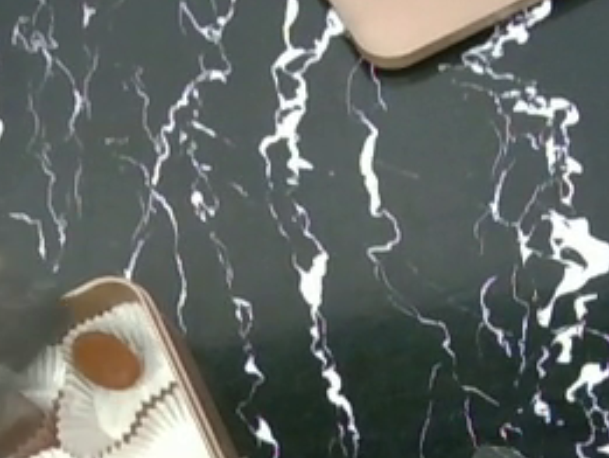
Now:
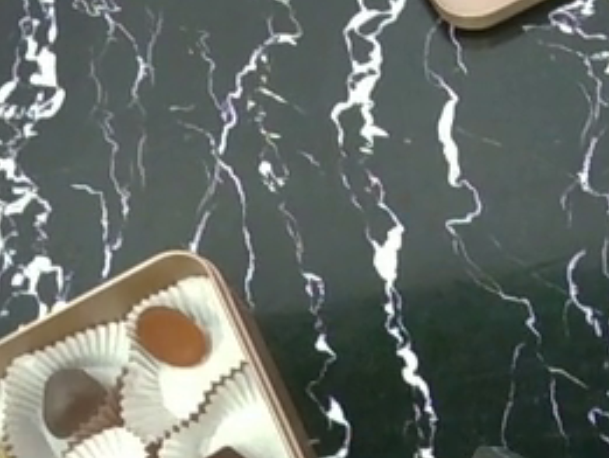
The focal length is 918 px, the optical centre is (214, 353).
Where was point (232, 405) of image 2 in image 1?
[163, 425]
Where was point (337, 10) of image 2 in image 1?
[265, 49]
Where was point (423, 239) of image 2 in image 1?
[346, 266]
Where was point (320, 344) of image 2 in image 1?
[249, 366]
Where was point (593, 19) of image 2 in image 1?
[502, 61]
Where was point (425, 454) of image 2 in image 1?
out of view
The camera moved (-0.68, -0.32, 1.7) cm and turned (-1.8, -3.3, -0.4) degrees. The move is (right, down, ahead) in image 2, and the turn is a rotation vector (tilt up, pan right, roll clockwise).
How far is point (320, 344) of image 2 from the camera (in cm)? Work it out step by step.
Match in image 1: (249, 366)
Lens distortion: small
Without the rotation = (249, 366) rotated by (1.8, 3.3, 0.4) degrees = (302, 338)
Parallax in x = 302 - 320 = -18 px
Pixels from centre = 302 - 214 = 88 px
Depth = (focal length · move right - pixels from centre · move ahead) / parallax = (918 · (-0.68) - 88 · 1.7) / (-18) = (-624.24 - 149.6) / (-18) = -773.84 / (-18) = 43.0 cm
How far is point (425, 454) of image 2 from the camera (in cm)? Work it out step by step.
Match in image 1: out of view, so can't triangulate
Depth ≈ 39.7 cm
